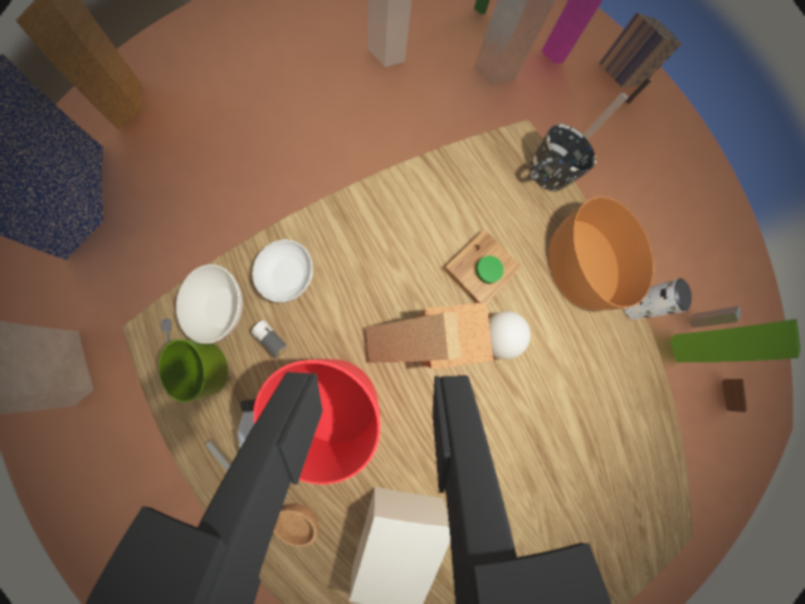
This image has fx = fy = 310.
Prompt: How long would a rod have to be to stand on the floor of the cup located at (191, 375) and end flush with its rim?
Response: 6.5 centimetres

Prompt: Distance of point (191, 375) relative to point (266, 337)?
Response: 15.7 centimetres

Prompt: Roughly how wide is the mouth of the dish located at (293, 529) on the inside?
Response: 6.1 centimetres

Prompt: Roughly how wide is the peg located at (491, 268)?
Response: 3.9 centimetres

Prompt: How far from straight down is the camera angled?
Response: 9°

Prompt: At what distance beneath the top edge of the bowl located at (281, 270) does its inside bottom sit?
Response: 2.6 centimetres

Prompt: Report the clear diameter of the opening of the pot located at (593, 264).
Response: 17.4 centimetres

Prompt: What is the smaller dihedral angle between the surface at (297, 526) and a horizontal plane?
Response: 0°

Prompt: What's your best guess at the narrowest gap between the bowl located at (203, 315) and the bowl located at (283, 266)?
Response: 2.2 centimetres

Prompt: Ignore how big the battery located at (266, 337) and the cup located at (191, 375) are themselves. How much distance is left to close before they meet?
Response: 6.4 centimetres

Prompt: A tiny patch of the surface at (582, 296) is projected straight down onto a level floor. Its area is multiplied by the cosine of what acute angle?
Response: 86°

